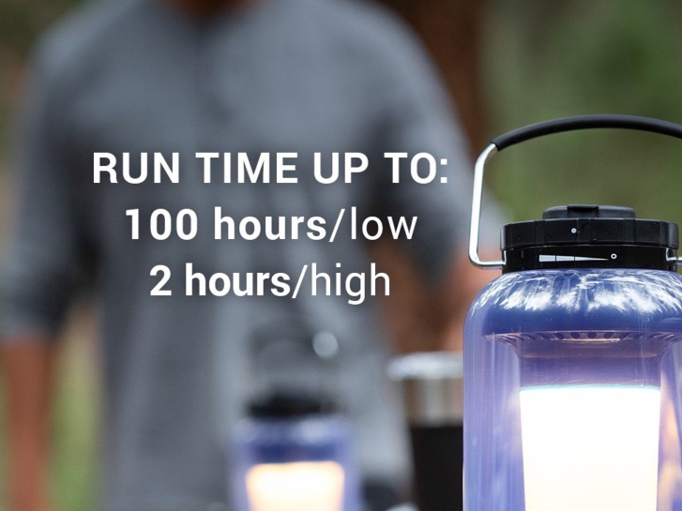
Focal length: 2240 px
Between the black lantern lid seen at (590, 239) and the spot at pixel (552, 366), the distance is 6.5 centimetres.
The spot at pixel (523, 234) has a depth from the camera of 109.9 centimetres.
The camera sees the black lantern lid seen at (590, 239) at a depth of 108.7 centimetres.
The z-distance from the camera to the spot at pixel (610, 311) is 109.1 centimetres.
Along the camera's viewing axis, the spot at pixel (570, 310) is 108.9 centimetres out.
